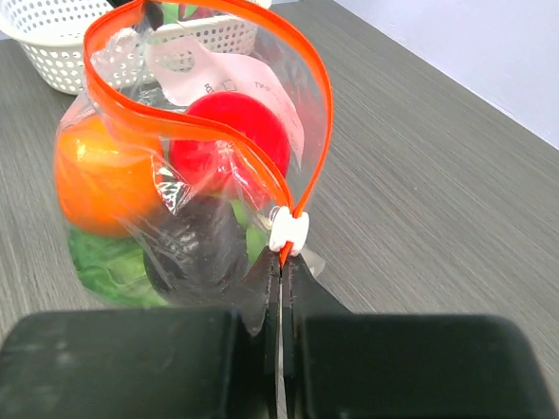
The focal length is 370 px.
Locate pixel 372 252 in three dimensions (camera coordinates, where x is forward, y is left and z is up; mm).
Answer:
(374, -94, -44)

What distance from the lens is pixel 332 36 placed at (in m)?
0.691

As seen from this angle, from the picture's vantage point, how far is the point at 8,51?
0.538m

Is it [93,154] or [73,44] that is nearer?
[93,154]

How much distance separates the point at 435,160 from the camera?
483mm

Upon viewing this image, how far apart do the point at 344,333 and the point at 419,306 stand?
0.335 metres

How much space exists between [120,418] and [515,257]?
44.9 cm

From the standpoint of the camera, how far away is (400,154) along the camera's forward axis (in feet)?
1.582

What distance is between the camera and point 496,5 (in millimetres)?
532

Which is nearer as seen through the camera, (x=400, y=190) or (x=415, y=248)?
(x=415, y=248)

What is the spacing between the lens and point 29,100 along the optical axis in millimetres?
473

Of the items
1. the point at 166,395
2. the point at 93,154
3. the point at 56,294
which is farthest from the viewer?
the point at 56,294

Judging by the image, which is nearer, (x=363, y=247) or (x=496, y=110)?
(x=363, y=247)

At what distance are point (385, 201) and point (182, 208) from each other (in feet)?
0.927

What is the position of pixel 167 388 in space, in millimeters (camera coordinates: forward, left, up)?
(34, 10, -16)

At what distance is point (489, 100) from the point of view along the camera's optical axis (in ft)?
1.945

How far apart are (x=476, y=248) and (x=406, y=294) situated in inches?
4.31

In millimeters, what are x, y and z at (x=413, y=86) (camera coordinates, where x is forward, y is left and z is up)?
(602, -219, 201)

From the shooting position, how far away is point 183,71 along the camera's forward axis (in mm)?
240

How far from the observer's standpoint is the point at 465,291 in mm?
355

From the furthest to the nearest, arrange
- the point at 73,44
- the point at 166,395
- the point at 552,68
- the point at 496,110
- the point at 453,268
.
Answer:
the point at 496,110, the point at 552,68, the point at 73,44, the point at 453,268, the point at 166,395

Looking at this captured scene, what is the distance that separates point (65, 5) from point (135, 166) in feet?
1.735

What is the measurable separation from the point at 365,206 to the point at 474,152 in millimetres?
208
